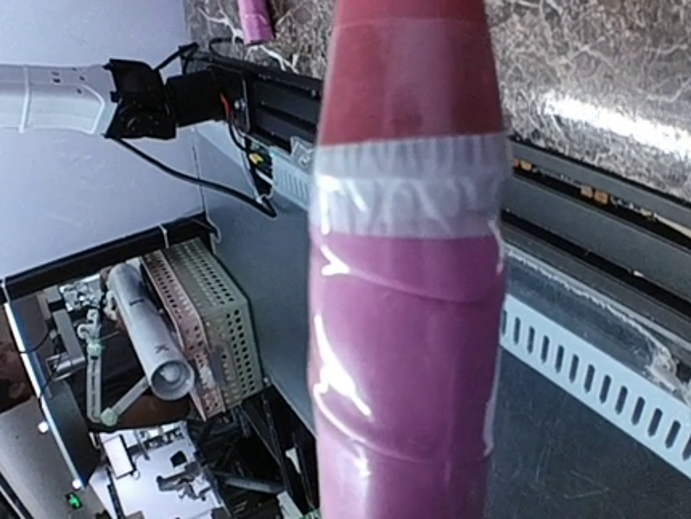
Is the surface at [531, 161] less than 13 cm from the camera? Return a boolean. False
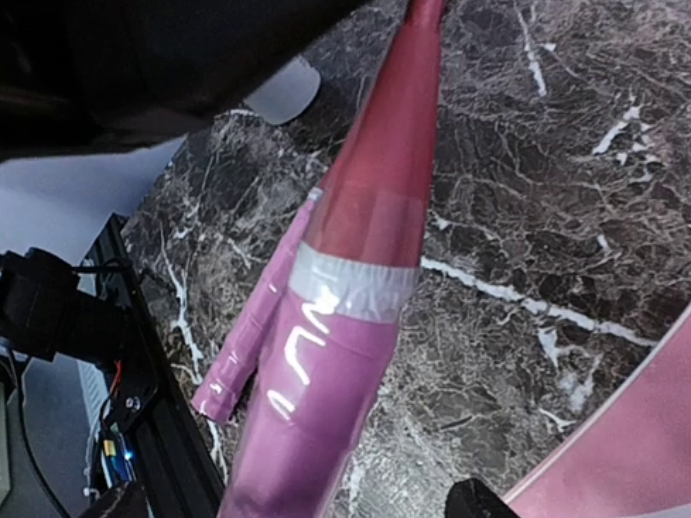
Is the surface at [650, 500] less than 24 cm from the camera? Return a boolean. True
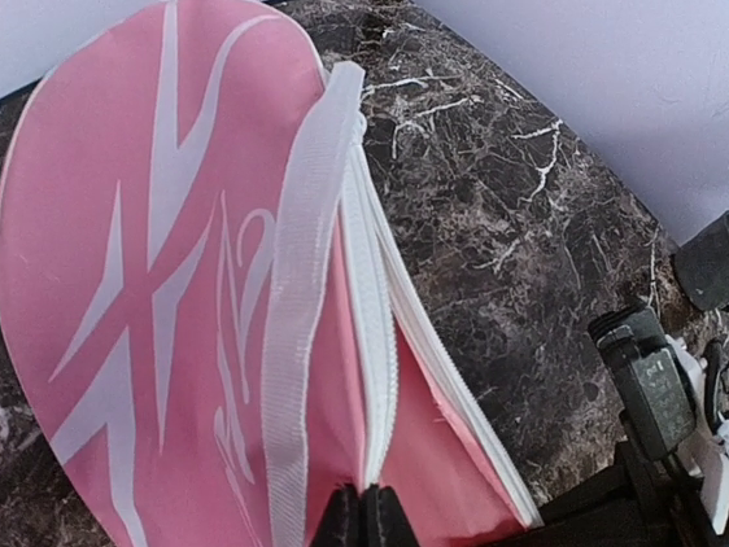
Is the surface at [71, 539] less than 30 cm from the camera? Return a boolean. True
